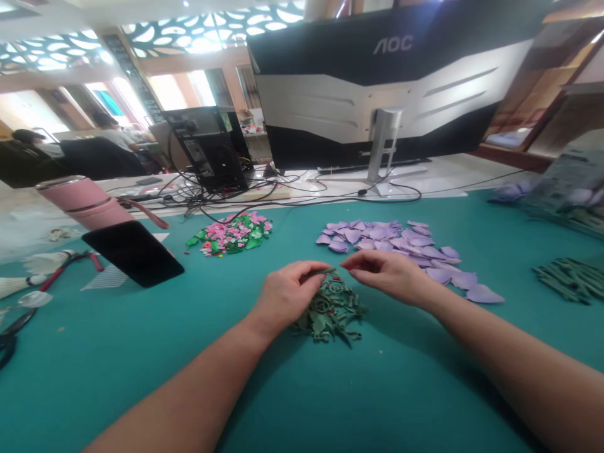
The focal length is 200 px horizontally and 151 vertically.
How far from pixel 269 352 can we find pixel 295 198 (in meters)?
0.544

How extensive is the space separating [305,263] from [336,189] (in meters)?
0.514

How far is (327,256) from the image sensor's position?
0.414 m

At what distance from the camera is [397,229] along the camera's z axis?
46.7cm

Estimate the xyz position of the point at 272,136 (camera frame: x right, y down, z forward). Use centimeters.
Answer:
(-9.9, -40.3, 67.0)

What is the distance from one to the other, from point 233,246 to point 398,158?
0.869 meters

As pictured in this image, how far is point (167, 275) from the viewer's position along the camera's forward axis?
0.384m

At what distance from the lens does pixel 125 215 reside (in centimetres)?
33.7

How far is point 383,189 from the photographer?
0.665 meters

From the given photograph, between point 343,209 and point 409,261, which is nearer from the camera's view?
point 409,261

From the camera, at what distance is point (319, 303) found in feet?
1.019

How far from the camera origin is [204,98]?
6229mm

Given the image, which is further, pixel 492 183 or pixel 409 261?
pixel 492 183

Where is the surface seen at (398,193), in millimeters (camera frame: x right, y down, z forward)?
(320, -146, 662)

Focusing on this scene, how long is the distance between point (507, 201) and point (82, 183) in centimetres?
91.0

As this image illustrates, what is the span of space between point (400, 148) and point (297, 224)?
0.680 m

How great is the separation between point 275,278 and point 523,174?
78.6 centimetres

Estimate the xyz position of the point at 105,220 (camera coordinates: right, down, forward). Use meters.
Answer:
(-0.329, -0.013, 0.322)

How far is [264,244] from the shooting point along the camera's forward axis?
46.9cm

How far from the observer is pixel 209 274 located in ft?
1.326
